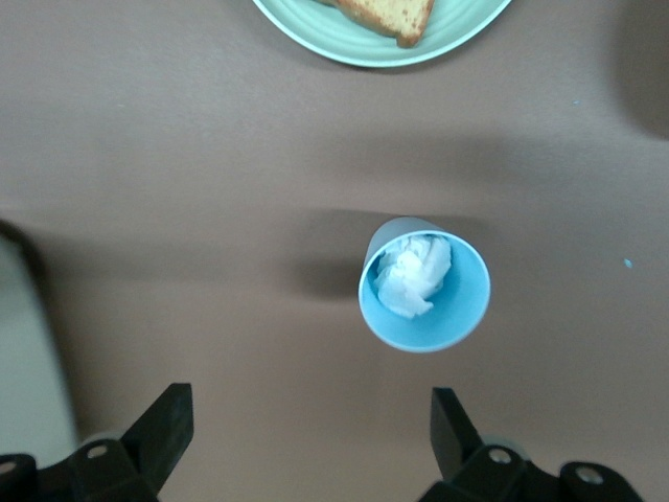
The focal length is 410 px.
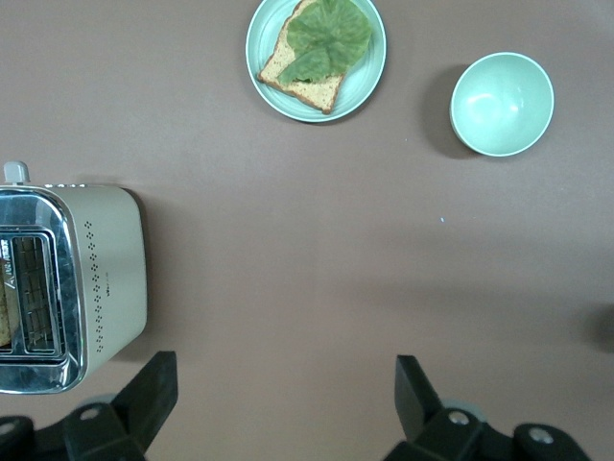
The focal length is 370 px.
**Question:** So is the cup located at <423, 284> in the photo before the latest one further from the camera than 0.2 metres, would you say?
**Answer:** Yes.

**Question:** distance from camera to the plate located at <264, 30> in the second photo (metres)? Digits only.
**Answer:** 0.53

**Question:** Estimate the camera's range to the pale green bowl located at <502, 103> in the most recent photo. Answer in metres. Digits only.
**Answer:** 0.53

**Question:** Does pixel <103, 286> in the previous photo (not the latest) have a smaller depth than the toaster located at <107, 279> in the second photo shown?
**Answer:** Yes.

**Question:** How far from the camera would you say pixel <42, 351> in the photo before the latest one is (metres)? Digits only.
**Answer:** 0.32

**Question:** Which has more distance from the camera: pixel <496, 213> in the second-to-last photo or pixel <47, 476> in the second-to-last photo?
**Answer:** pixel <496, 213> in the second-to-last photo

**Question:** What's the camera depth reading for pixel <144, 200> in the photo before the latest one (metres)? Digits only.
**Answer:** 0.31

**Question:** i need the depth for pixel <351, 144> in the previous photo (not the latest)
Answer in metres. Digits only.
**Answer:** 0.29

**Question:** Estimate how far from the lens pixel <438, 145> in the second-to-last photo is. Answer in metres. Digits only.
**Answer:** 0.29

